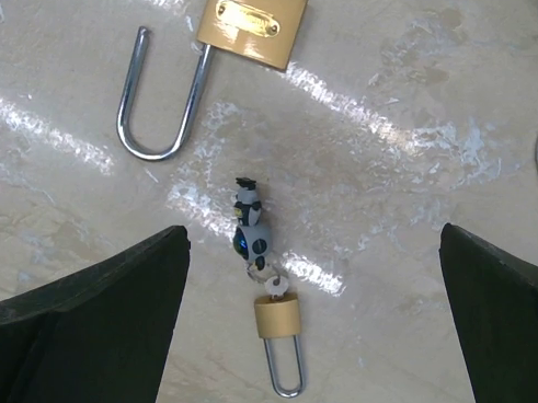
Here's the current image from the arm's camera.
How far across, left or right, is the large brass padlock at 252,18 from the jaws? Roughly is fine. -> 0.04 m left, roughly.
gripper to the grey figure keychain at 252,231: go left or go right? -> For the grey figure keychain at 252,231, it's left.
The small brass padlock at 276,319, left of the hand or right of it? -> For the small brass padlock at 276,319, it's left.
